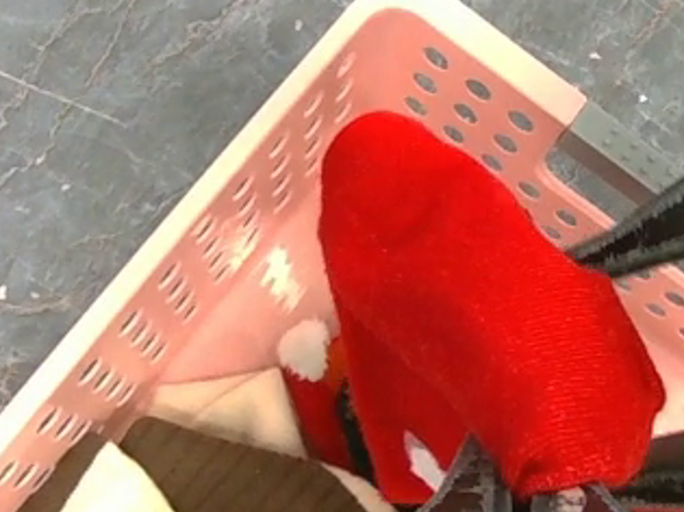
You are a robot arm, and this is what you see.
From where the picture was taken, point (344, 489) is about 27.5 cm away.
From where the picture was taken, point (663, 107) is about 34.8 cm away.
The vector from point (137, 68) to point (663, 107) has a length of 18.8 cm.
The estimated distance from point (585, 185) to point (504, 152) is 5.1 cm.
